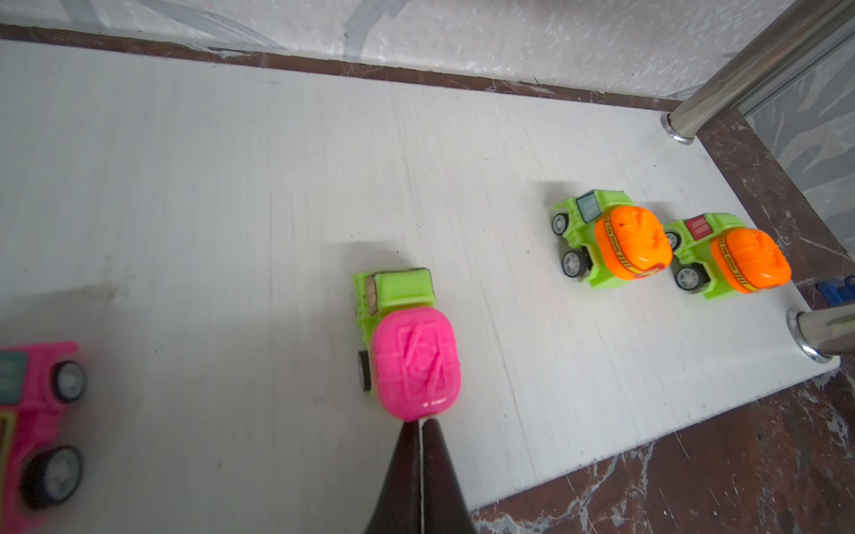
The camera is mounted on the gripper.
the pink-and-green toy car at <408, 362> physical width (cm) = 2.6
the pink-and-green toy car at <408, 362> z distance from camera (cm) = 8.4
